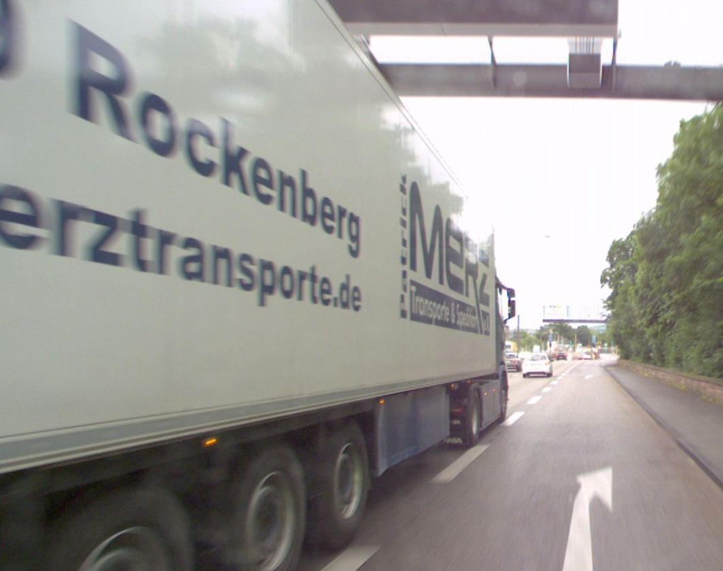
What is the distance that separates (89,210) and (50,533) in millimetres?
1116

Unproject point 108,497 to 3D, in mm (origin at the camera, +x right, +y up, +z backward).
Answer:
(-862, -769, -2756)

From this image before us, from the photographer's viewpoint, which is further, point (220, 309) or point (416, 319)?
point (416, 319)

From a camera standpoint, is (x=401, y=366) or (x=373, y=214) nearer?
(x=373, y=214)

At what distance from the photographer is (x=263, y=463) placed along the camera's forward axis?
4.22 m

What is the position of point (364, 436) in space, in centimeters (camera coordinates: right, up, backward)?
(5, -127, -589)

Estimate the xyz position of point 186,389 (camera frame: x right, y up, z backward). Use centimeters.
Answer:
(-74, -48, -338)

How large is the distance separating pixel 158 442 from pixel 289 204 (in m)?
1.80

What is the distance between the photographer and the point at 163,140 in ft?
11.0

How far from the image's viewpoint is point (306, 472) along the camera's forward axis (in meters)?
4.82

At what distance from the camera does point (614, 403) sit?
17.5 m

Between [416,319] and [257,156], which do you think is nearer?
[257,156]

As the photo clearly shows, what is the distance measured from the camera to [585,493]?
6621 millimetres

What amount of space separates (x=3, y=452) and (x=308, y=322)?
231 cm

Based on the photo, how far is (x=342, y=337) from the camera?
5.19 metres

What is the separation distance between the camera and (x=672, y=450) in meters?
8.92

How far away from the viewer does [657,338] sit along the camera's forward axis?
3671 cm

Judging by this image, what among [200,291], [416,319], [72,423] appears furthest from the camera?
[416,319]

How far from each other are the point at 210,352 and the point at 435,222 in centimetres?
516

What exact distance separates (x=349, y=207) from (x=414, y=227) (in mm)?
1933

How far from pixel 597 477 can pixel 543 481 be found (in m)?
0.65

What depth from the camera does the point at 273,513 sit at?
4.27 metres

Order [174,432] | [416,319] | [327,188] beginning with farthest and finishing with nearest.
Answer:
[416,319]
[327,188]
[174,432]
